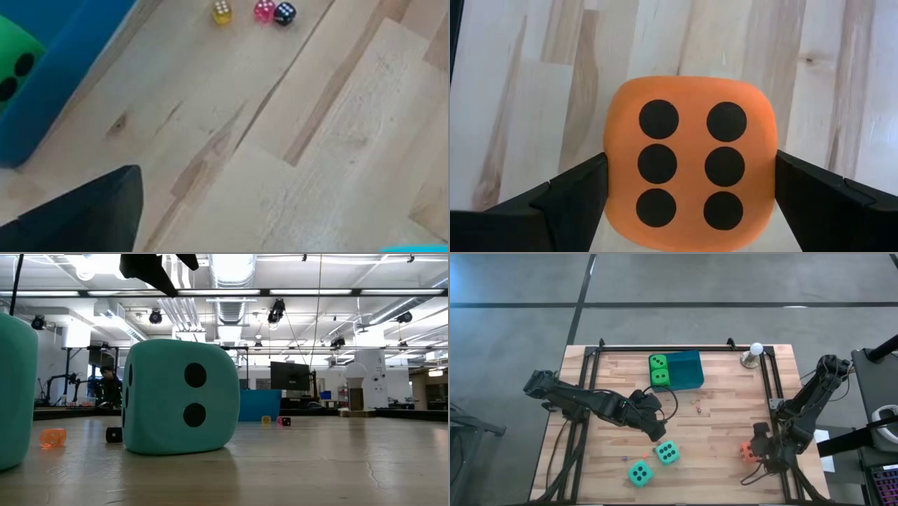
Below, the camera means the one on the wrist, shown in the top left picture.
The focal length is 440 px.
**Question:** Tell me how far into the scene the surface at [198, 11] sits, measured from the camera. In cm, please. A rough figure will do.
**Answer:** approx. 37 cm

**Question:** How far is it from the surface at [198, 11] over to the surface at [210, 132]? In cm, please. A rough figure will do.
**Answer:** approx. 11 cm

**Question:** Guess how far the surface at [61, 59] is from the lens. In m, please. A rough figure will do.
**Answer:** approx. 0.30 m

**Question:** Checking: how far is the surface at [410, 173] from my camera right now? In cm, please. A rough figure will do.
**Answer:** approx. 32 cm

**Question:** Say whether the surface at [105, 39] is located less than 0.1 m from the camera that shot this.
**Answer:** no

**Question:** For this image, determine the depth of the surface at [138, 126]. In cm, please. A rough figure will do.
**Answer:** approx. 34 cm

